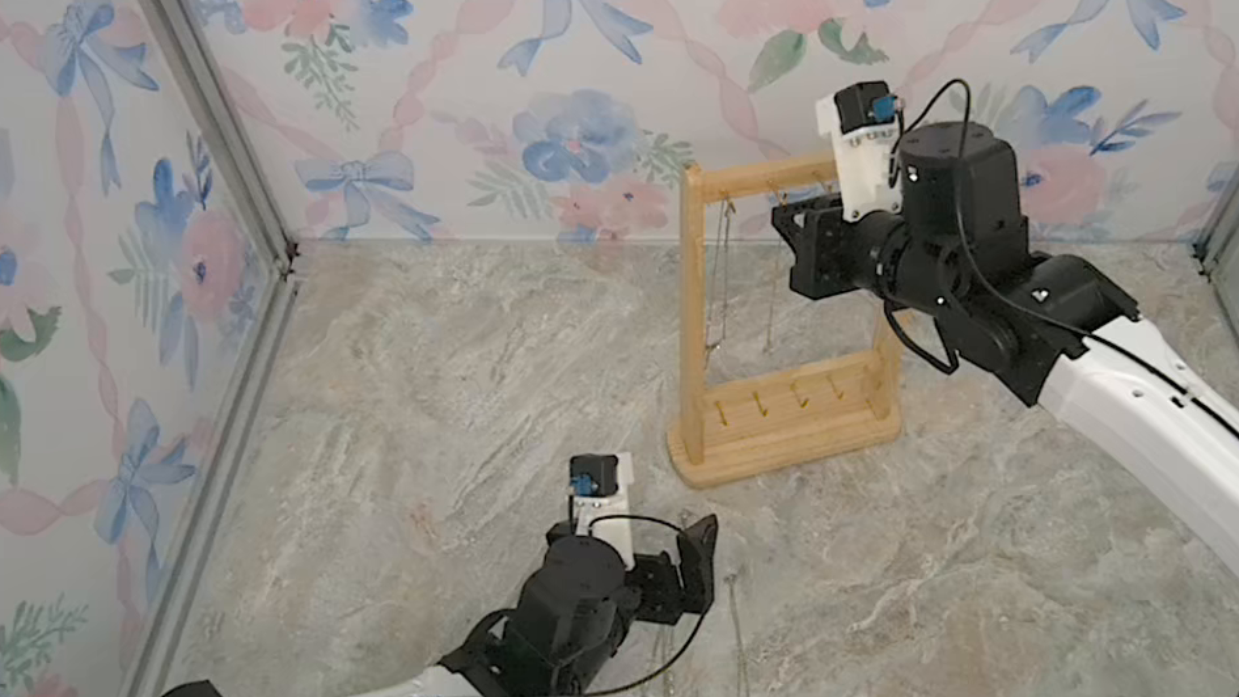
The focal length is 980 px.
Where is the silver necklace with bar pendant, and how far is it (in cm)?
(727, 367), 111.4 cm
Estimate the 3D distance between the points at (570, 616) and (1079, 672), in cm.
51.7
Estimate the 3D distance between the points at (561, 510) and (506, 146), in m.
0.44
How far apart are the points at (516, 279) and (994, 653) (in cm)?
68.3
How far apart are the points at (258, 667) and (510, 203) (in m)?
0.60
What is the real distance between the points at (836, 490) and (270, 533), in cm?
57.6
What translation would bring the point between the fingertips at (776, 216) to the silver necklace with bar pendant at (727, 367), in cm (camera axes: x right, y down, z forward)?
-2.6, 12.7, 33.2
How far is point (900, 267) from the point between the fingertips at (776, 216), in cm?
16.0
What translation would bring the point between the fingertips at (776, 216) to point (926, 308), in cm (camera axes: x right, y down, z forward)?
8.6, 7.9, -14.0
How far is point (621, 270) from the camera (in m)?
1.22
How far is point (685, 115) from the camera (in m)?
1.12
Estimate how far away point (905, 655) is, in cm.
90.8
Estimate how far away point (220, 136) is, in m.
1.10
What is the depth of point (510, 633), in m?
0.68
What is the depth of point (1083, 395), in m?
0.54
